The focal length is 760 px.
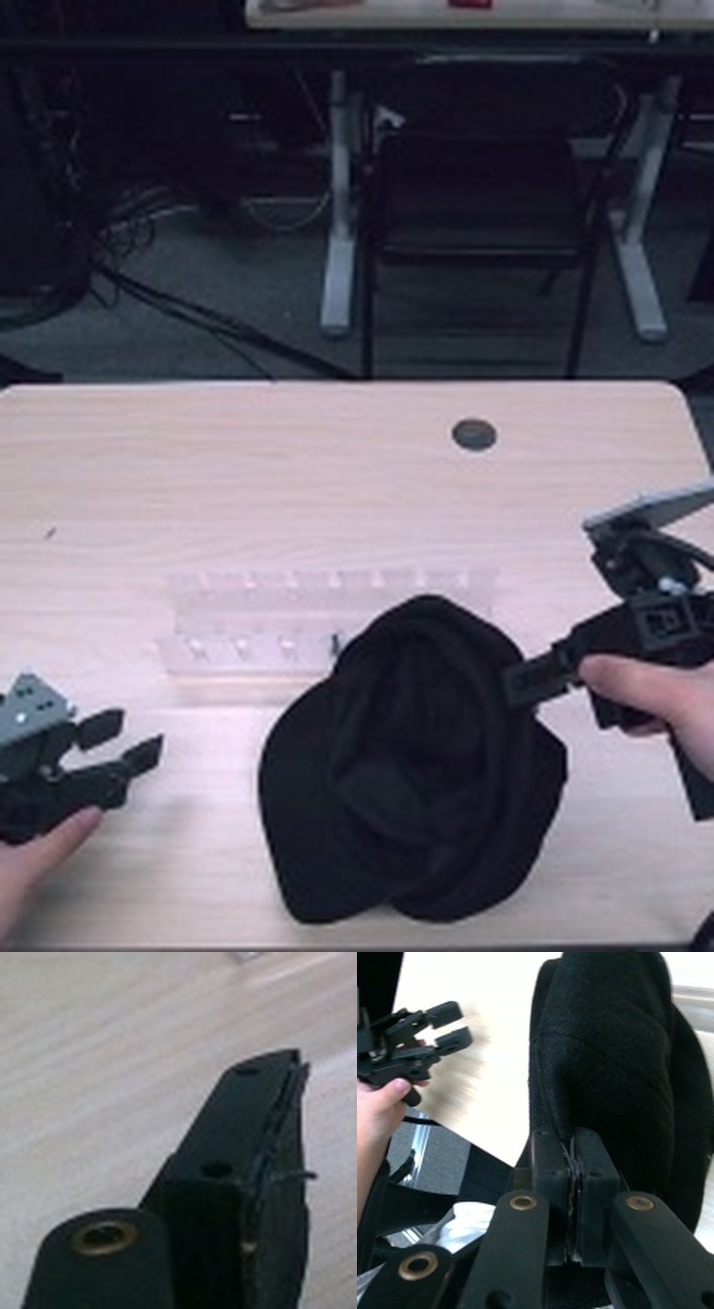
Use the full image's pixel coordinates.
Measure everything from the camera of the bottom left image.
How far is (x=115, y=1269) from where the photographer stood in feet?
0.233

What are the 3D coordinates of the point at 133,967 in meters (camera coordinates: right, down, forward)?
(-0.010, -0.037, 0.179)

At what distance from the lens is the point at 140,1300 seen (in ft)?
0.218

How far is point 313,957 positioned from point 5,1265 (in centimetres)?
9.3

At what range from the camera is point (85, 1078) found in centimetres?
16.5

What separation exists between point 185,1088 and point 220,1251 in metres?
0.087

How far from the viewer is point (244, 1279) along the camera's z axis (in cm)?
7.7

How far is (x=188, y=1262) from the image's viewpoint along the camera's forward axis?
0.078 meters

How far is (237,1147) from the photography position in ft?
0.269

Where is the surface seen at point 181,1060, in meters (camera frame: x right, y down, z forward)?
(0.001, -0.015, 0.165)

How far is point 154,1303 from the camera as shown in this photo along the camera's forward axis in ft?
0.215

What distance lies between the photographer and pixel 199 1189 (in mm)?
77

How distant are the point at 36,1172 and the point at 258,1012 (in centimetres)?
5.7

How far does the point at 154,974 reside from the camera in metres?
0.177

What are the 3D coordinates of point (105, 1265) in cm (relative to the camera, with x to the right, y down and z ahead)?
(-0.6, 1.2, 7.2)
